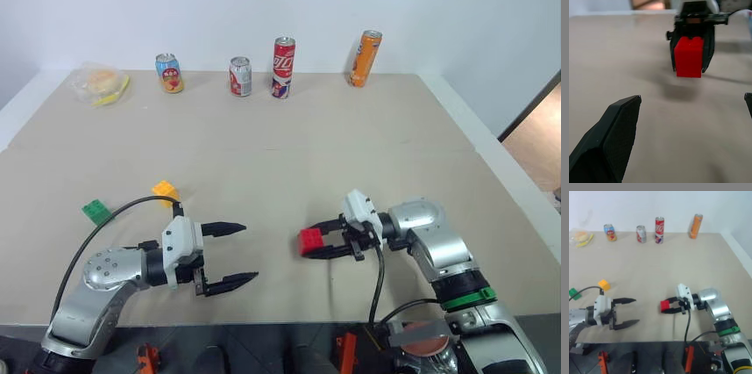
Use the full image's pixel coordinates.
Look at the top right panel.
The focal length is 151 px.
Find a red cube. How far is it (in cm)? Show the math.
Pixel: (688, 56)
Edges: (686, 77), (689, 38)
Size in the image = √((689 - 686)² + (77 - 38)²) = 39 px
Physical size ≈ 5.1 cm
Distance = focal length × physical size / size in the image = 151 × 5.1 / 39 = 19.7 cm
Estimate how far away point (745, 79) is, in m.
0.243
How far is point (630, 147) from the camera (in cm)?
7.9
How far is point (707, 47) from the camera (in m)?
0.197
